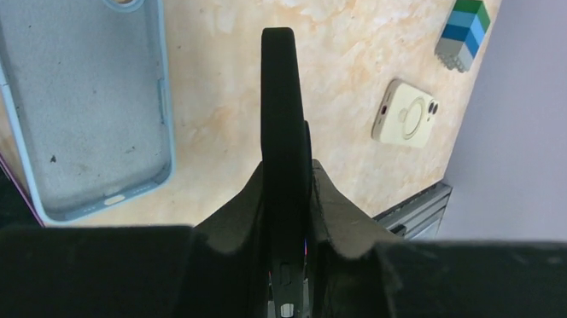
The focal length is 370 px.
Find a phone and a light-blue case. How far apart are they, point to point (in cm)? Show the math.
Phone: pixel (404, 122), depth ≈ 46.3 cm
Light-blue case: pixel (78, 47), depth ≈ 17.8 cm
Difference across the image ≈ 24.8 cm
Depth difference = 46.3 - 17.8 = 28.5 cm
Total distance = √(difference across the image² + depth difference²) = √(24.8² + 28.5²) = 37.8 cm
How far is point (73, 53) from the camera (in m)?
0.177
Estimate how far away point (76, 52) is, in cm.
17.8
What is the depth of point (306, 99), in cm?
32.4
